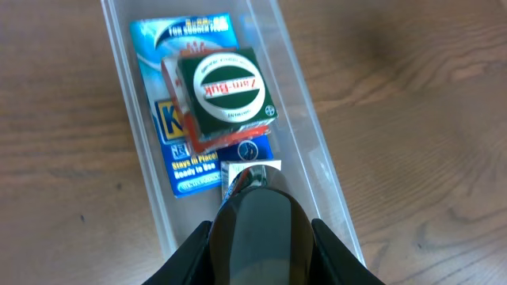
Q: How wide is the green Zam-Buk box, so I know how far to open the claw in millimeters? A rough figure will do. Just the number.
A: 60
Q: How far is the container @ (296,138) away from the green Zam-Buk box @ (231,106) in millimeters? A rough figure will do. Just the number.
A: 139
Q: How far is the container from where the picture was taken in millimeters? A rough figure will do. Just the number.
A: 311
